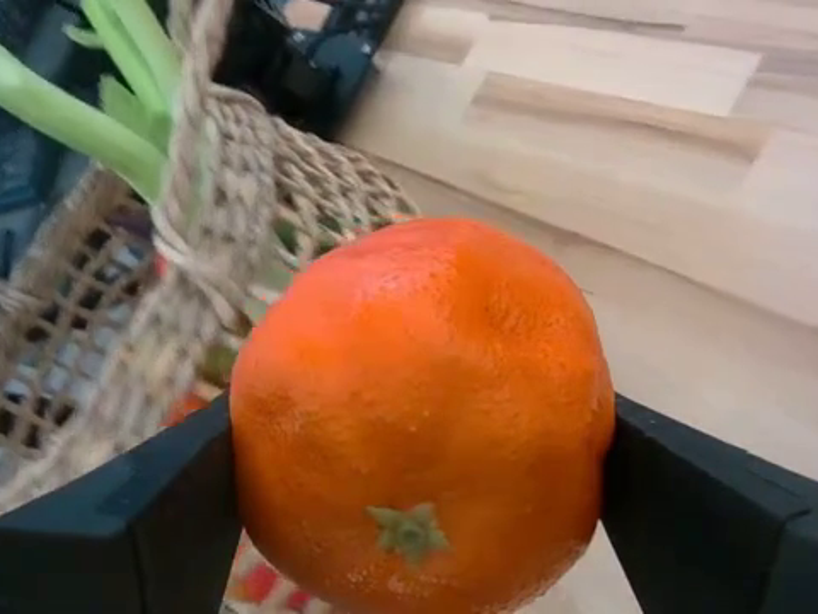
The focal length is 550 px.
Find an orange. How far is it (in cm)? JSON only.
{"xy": [421, 391], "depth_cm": 7.5}
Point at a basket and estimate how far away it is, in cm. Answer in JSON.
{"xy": [77, 348], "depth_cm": 43.1}
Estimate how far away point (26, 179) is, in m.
0.731
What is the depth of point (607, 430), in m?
0.087
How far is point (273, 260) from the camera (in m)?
0.229
